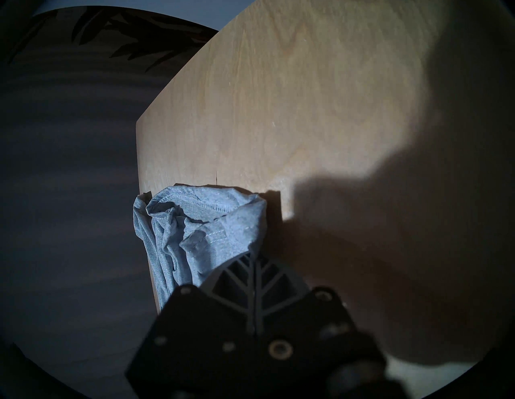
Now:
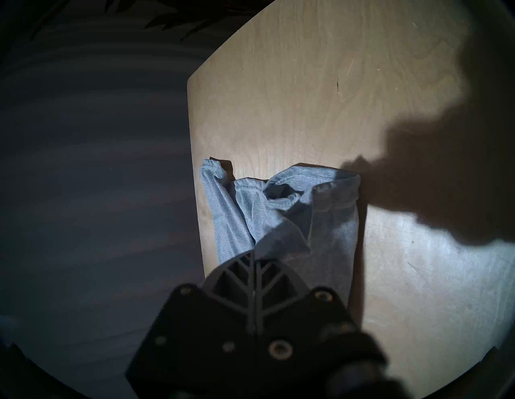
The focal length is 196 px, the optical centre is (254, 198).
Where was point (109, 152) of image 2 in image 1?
[71, 182]
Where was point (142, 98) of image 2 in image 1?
[106, 128]
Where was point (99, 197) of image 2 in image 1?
[62, 227]
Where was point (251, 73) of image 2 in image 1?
[169, 138]
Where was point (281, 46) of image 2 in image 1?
[185, 121]
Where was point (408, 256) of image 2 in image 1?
hidden
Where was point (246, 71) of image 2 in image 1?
[166, 135]
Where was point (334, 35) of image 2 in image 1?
[215, 122]
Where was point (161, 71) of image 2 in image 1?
[126, 101]
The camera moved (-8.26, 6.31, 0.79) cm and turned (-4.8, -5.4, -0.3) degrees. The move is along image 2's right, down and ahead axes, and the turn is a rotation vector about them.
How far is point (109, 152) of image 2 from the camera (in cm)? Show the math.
Same point in image 1: (71, 182)
Lens distortion: too large to triangulate
Estimated depth ≈ 76.4 cm
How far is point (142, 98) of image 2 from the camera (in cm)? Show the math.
Same point in image 1: (106, 128)
Lens distortion: too large to triangulate
Estimated depth ≈ 79.3 cm
